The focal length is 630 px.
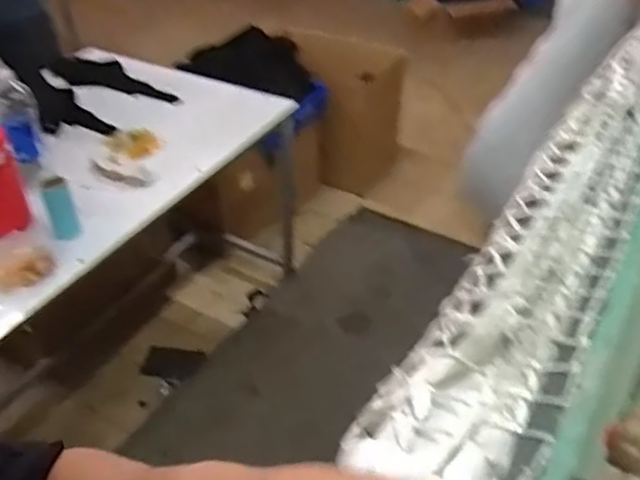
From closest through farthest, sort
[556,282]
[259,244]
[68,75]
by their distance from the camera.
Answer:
1. [556,282]
2. [68,75]
3. [259,244]

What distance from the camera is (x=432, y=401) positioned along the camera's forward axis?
75.9 centimetres

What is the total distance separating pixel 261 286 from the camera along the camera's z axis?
8.232 ft

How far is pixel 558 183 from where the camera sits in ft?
3.517

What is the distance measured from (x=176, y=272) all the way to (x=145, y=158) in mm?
826

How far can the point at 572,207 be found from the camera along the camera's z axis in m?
1.018

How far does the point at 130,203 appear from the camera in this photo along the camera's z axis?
1.523 meters

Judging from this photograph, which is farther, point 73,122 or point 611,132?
point 73,122

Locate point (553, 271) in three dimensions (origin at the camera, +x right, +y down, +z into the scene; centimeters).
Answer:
(32.4, 4.4, 90.5)

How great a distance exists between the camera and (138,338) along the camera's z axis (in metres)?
2.402

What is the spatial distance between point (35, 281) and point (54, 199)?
7.39 inches

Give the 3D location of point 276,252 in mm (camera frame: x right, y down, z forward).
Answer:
(-175, 52, 2528)

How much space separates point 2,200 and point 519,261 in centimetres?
114.3

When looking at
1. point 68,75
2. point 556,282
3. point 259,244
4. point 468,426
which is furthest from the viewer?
point 259,244

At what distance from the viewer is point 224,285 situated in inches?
99.74

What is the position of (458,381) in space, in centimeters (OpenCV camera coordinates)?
(16.5, 17.0, 77.2)

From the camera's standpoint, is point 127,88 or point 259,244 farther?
point 259,244

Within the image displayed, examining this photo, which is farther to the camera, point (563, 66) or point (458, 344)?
point (563, 66)

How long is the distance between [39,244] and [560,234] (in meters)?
1.016

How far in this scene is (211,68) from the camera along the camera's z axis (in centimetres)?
264.9

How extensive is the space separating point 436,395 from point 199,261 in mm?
1883

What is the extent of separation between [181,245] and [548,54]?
1.570m

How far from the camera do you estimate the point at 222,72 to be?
2.638 m
